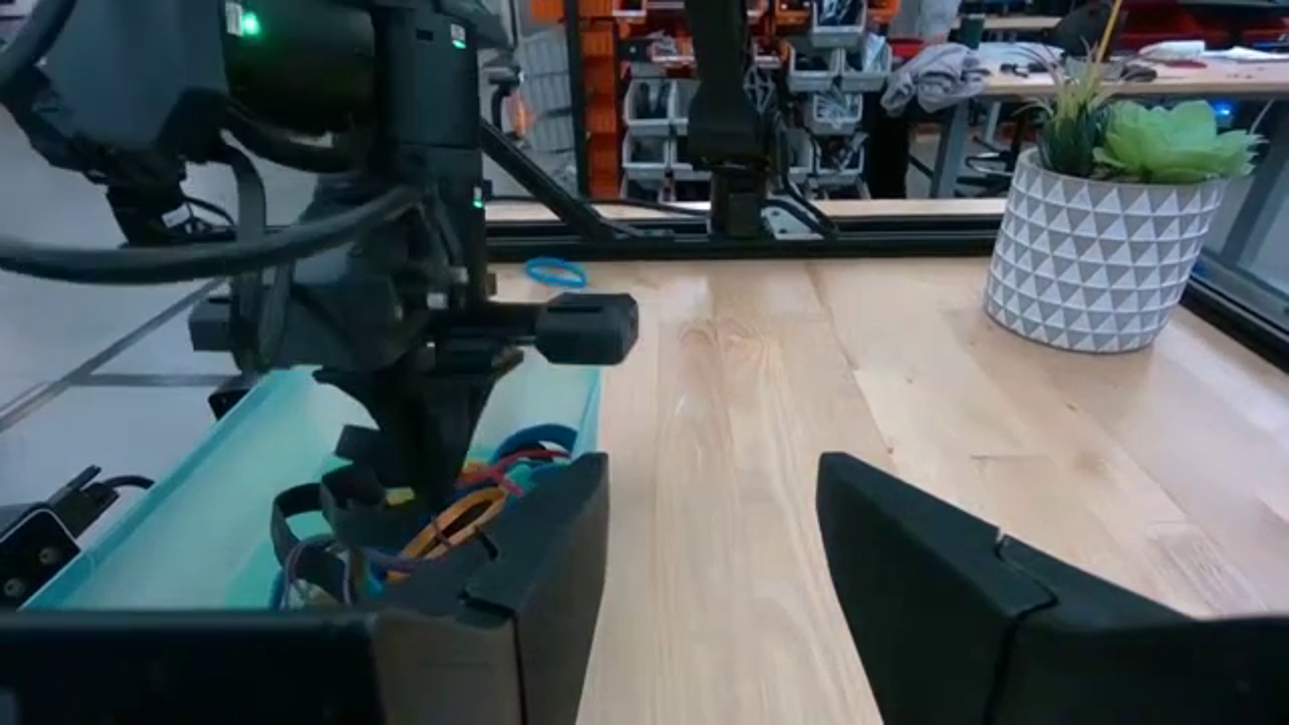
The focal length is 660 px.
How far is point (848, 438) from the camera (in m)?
0.406
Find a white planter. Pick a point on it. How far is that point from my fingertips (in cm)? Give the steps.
Where the fingertips would meet: pixel (711, 477), depth ≈ 10.9 cm
White planter: pixel (1098, 242), depth ≈ 44.3 cm
Forward = object depth - fingertip depth = 44.3 - 10.9 = 33.4 cm
Right of the fingertips ≈ 29.8 cm
Down from the fingertips ≈ -10.3 cm
Total distance = √(forward² + right² + down²) = √(33.4² + 29.8² + (-10.3)²) = 45.9 cm
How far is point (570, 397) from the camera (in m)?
0.392
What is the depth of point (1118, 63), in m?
2.068
